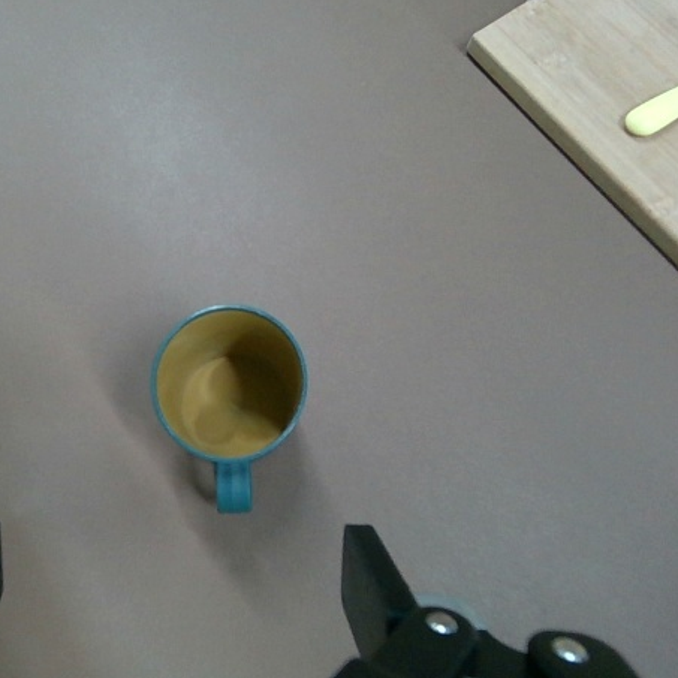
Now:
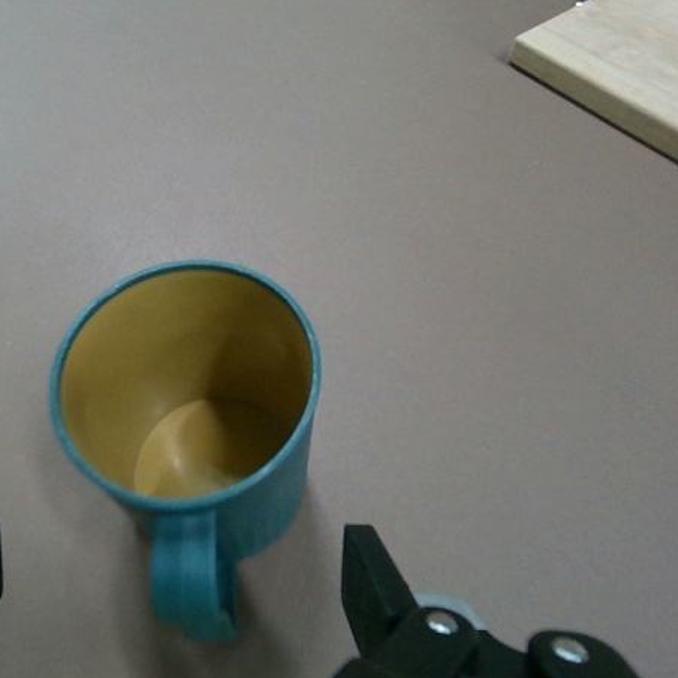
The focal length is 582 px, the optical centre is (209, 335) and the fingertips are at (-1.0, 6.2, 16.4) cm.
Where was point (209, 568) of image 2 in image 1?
[246, 488]
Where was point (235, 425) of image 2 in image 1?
[246, 375]
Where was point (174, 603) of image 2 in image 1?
[229, 506]
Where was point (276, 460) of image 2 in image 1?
[283, 436]
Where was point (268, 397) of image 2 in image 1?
[272, 363]
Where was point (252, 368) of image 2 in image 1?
[260, 347]
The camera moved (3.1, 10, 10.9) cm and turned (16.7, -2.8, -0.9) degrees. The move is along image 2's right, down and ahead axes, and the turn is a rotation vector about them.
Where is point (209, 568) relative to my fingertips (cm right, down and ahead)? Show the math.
In image 1: (246, 488)
Lens distortion: small
Corrected for the turn = (246, 488) rotated by (-16.7, 2.8, 0.9) degrees = (278, 693)
Parallax in y = 693 - 568 = 125 px
Pixels from centre = 693 - 335 = 358 px
Depth = (focal length · move down - pixels from centre · move ahead) / parallax = (582 · 10 - 358 · 10.9) / 125 = (5820 - 3902.2) / 125 = 1917.8 / 125 = 15.3 cm
Right of the camera = (x - centre x) · depth / focal length = (209 - 209) · 15.3 / 582 = 0.0 cm
Down from the camera = (y - centre y) · depth / focal length = (568 - 335) · 15.3 / 582 = 6.1 cm
Offset = (right, down, depth) - fingertips = (0.0, 6.1, 15.3) - (-1.0, 6.2, 16.4) = (1.0, -0.1, -1.1) cm
Between the fingers? yes
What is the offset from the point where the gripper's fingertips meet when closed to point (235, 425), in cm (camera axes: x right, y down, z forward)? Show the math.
In image 1: (246, 375)
Lens distortion: small
Corrected for the turn = (246, 375) rotated by (-16.7, 2.8, 0.9) degrees = (276, 556)
Parallax in y = 556 - 425 = 131 px
Pixels from centre = 556 - 335 = 221 px
Depth = (focal length · move down - pixels from centre · move ahead) / parallax = (582 · 10 - 221 · 10.9) / 131 = (5820 - 2408.9) / 131 = 3411.1 / 131 = 26.0 cm
Right of the camera = (x - centre x) · depth / focal length = (235 - 209) · 26.0 / 582 = 1.2 cm
Down from the camera = (y - centre y) · depth / focal length = (425 - 335) · 26.0 / 582 = 4.0 cm
Offset = (right, down, depth) - fingertips = (1.2, 4.0, 26.0) - (-1.0, 6.2, 16.4) = (2.2, -2.2, 9.6) cm
Between the fingers? no
